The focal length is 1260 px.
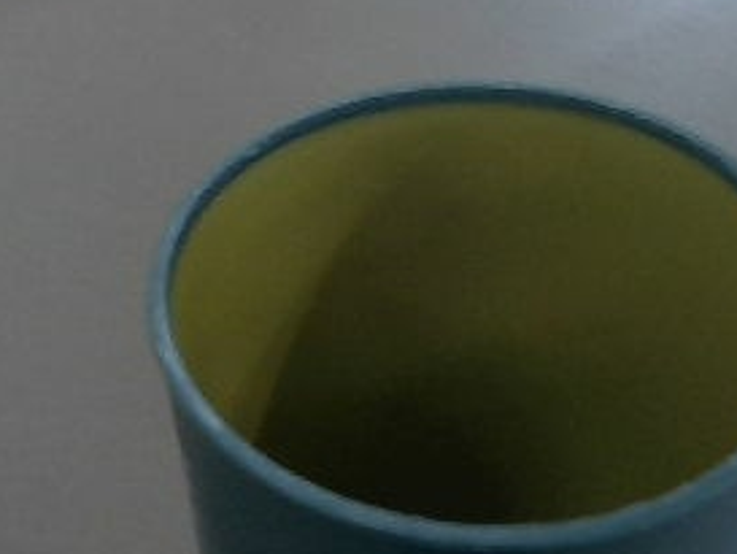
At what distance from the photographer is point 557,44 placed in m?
0.562

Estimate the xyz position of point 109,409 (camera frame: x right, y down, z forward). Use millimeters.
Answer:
(-62, 32, 303)

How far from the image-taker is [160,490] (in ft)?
0.945

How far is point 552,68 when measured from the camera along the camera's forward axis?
0.539 meters

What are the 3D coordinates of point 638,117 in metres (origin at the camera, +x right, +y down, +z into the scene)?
(0.038, -0.023, 0.177)

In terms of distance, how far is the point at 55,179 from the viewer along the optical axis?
1.215 feet

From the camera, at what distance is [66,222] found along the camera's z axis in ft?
1.166

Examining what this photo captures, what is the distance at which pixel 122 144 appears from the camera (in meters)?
0.397

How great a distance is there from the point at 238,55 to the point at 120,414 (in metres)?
0.199

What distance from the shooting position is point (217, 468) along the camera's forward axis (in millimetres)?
144

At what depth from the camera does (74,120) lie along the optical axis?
398 millimetres

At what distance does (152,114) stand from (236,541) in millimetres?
284

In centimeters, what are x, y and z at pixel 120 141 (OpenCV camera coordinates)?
(-7.8, -4.3, 39.6)

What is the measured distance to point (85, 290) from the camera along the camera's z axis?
335mm
